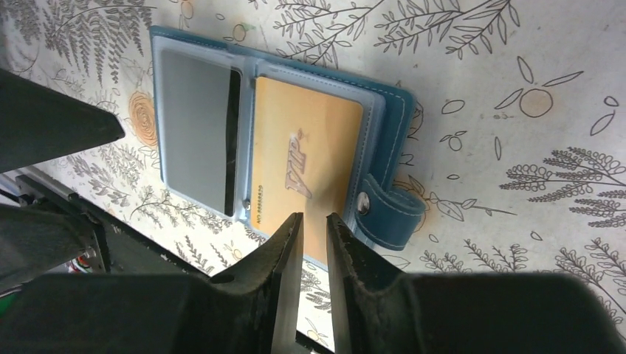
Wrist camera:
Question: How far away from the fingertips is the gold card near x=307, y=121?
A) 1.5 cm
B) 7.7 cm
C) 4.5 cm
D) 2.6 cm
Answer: C

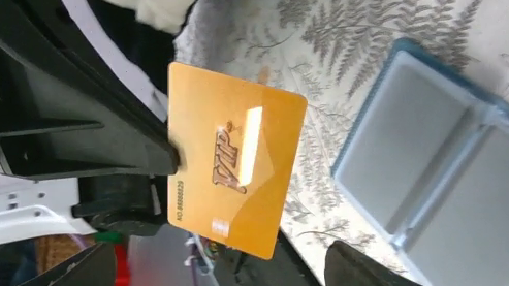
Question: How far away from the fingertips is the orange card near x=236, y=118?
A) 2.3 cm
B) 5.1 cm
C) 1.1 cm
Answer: B

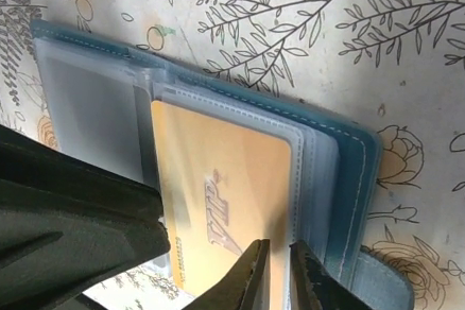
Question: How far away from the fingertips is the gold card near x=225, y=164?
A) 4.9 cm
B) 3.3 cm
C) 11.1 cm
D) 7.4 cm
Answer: B

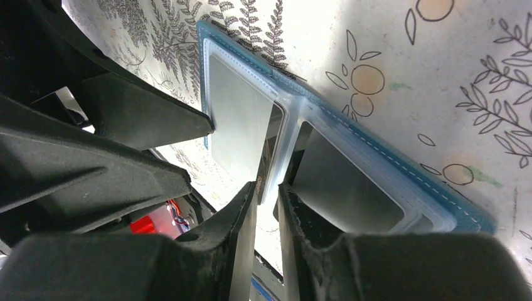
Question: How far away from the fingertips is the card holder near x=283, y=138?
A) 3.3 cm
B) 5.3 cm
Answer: A

